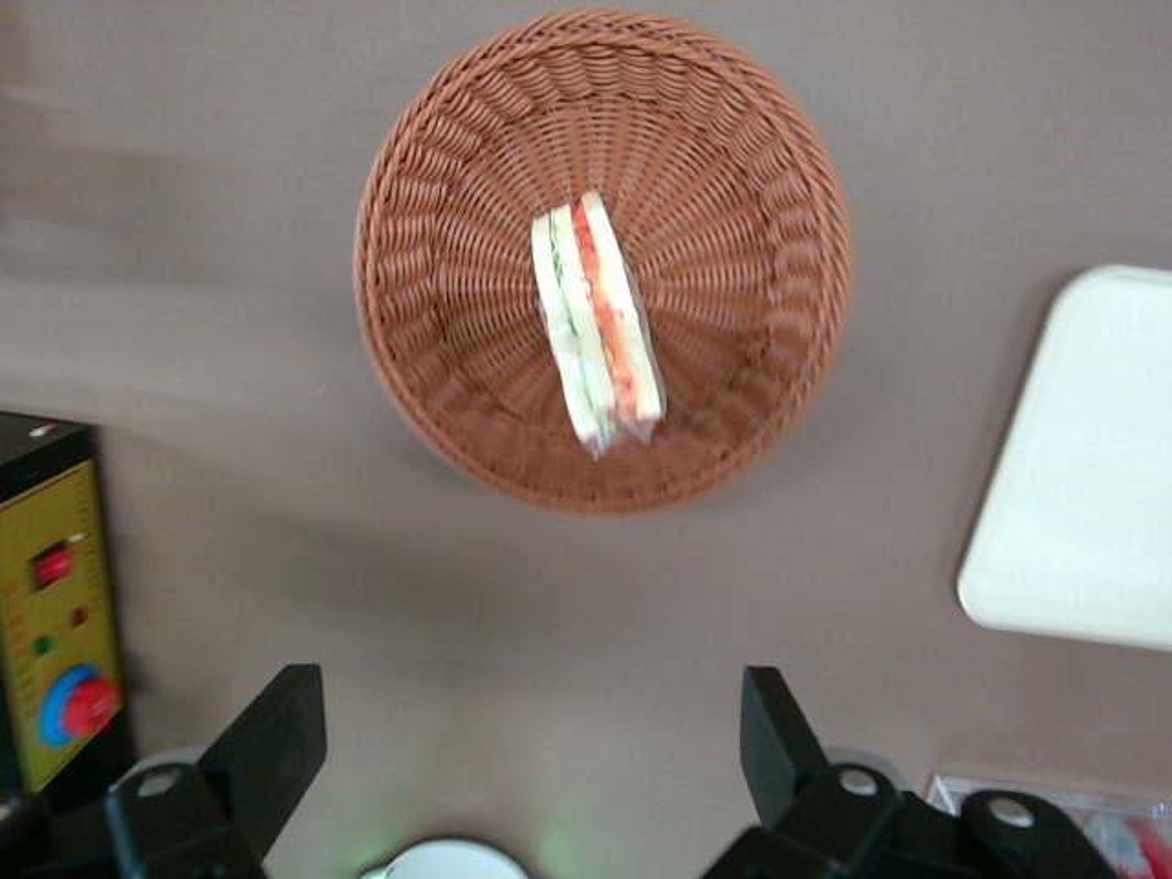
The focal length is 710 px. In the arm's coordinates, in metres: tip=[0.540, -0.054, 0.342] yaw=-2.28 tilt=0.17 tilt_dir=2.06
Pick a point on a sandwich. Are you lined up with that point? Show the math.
Sandwich: pixel (597, 326)
Where the gripper would land: (590, 413)
Error right in the image ≈ 0.003 m
Error up in the image ≈ 0.041 m
Image right, in the arm's axes = (cos(yaw), sin(yaw)) = (cos(-2.28), sin(-2.28)) = (-0.651, -0.759)
Image up, in the arm's axes = (-sin(yaw), cos(yaw)) = (0.759, -0.651)
Move = error right × image right + error up × image up = 0.003 × (-0.651, -0.759) + 0.041 × (0.759, -0.651) = (0.029, -0.029) m
Target = tip + move = (0.540, -0.054) + (0.029, -0.029) = (0.569, -0.083) m
Length of the move = √(0.029² + (-0.029)²) = 0.041 m
Lined up (within 0.02 m)? 0.041 ≥ 0.02, so no
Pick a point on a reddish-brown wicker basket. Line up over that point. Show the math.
Reddish-brown wicker basket: pixel (422, 237)
Where the gripper would land: (590, 413)
Error right in the image ≈ -0.112 m
Error up in the image ≈ 0.087 m
Image right, in the arm's axes = (cos(yaw), sin(yaw)) = (cos(-2.28), sin(-2.28)) = (-0.651, -0.759)
Image up, in the arm's axes = (-sin(yaw), cos(yaw)) = (0.759, -0.651)
Move = error right × image right + error up × image up = -0.112 × (-0.651, -0.759) + 0.087 × (0.759, -0.651) = (0.139, 0.028) m
Target = tip + move = (0.540, -0.054) + (0.139, 0.028) = (0.679, -0.026) m
Length of the move = √(0.139² + 0.028²) = 0.142 m
Lined up before moving (within 0.02 m)? 0.142 ≥ 0.02, so no
